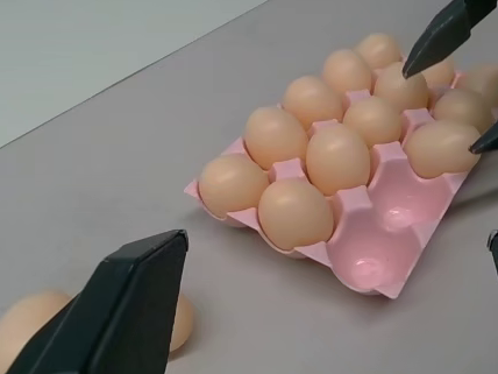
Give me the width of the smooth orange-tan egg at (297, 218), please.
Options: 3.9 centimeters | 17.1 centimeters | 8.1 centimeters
3.9 centimeters
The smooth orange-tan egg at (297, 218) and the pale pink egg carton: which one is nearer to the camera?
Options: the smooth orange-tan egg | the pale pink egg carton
the smooth orange-tan egg
